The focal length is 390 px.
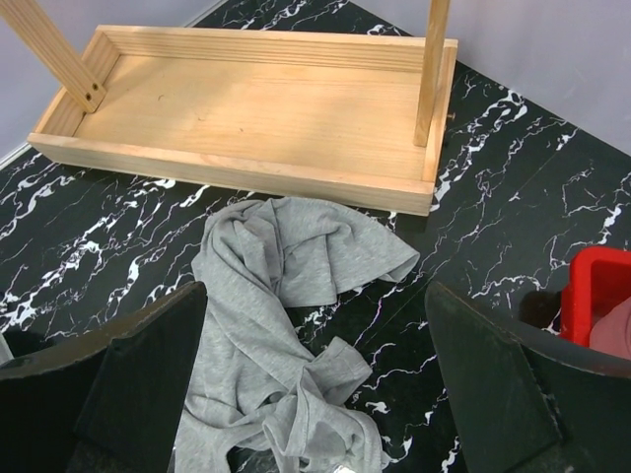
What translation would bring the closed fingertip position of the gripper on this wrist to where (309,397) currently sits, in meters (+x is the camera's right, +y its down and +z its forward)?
(-0.007, 0.118, 0.187)

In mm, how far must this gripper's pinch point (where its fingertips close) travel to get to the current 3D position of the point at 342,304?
294

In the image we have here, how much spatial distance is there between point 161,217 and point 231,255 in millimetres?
191

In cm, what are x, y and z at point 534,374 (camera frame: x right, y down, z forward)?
(4.3, 2.7, 7.6)

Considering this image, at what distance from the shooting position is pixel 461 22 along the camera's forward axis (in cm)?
50.0

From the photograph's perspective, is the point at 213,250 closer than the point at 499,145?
Yes

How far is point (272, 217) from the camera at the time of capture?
1.469 feet

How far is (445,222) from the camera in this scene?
17.99 inches

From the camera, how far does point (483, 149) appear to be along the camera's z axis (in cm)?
48.7

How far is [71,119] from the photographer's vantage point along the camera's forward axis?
0.59 meters

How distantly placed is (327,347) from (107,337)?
0.34 m

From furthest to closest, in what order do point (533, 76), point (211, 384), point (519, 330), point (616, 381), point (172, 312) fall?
point (533, 76) → point (211, 384) → point (172, 312) → point (519, 330) → point (616, 381)

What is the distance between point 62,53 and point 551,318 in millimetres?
714

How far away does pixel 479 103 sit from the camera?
0.52 m

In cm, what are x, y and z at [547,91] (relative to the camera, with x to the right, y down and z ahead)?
(28.5, -18.7, 47.6)

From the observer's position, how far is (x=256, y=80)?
58.6cm

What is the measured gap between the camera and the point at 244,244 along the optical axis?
384 mm

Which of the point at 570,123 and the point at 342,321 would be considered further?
the point at 570,123

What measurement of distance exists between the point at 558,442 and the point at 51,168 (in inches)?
27.93

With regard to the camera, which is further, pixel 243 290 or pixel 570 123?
pixel 570 123

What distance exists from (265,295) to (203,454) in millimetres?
171

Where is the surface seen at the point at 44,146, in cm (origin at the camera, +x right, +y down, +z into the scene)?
(-39.5, -13.6, 54.9)

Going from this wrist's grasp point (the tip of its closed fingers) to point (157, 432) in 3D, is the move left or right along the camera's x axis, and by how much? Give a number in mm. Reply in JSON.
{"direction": "left", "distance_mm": 42}

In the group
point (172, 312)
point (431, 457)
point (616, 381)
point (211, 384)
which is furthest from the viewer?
point (211, 384)

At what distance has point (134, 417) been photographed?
0.302 feet

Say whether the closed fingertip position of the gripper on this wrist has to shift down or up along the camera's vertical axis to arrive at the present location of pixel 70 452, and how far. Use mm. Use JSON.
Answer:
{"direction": "down", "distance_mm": 19}

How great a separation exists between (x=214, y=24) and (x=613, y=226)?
0.67m
